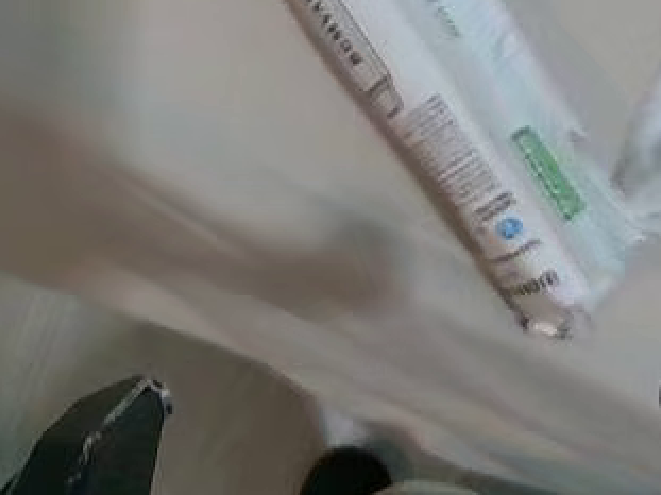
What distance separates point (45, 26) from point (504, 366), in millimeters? Somewhere around 116 mm.
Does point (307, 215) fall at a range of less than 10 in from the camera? Yes
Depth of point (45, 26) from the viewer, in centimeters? That's 16.9 cm.
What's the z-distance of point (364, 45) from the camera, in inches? It's roughly 6.8 in from the lens.
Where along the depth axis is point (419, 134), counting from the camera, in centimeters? About 17.3 cm.
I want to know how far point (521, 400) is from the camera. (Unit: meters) The camera is 0.195 m from point (521, 400).
